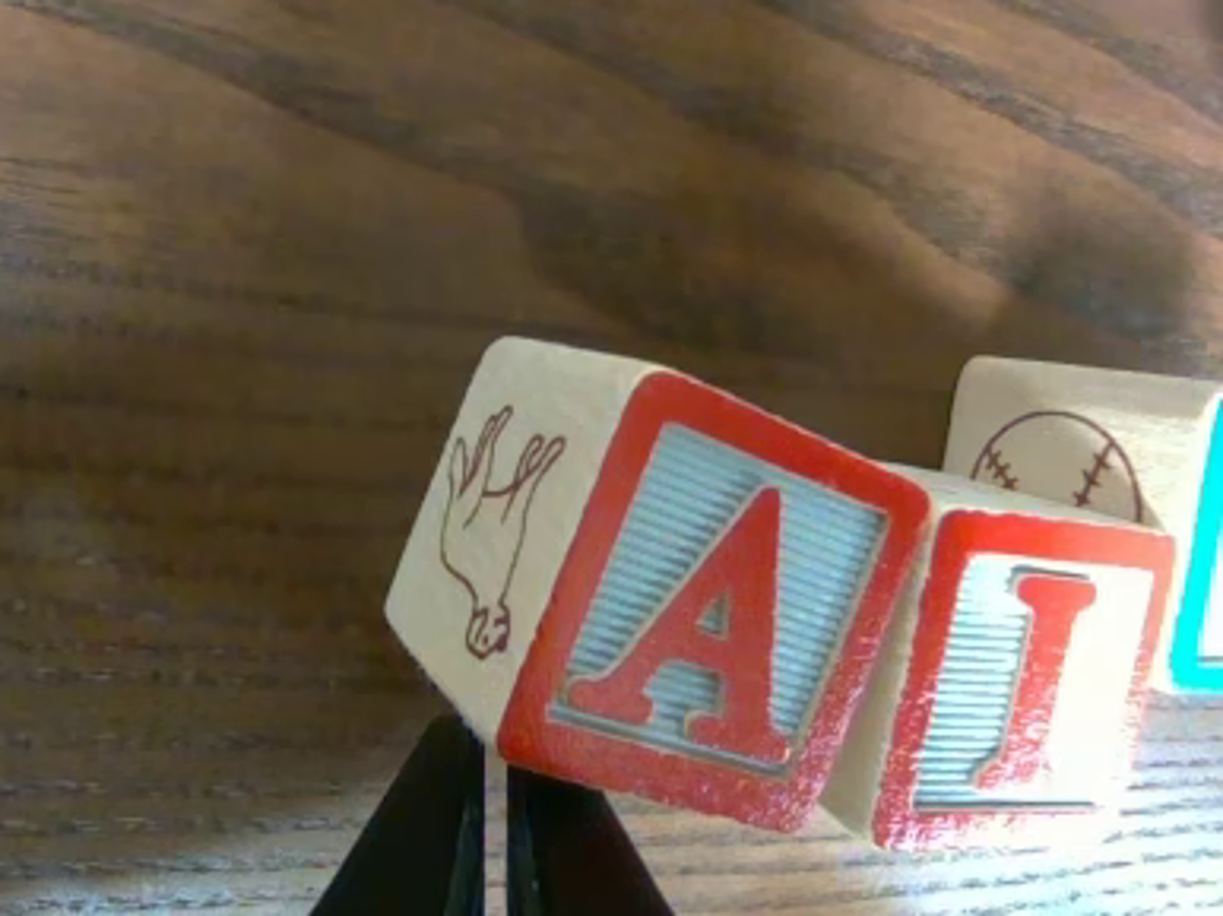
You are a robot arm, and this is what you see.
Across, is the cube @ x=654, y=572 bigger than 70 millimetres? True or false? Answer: false
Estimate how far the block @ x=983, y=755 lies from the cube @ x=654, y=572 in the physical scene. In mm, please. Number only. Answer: 38
